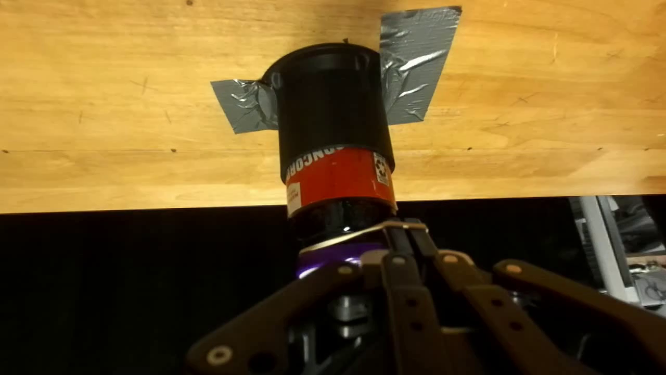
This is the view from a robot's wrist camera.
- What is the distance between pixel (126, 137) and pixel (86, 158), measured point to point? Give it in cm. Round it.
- 6 cm.
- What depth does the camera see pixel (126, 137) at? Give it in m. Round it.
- 0.33 m.
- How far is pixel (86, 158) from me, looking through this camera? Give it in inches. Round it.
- 14 in.
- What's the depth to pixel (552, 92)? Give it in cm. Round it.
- 33 cm.
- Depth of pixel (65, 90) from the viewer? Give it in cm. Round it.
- 26 cm.
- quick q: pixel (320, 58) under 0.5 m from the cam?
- Yes.
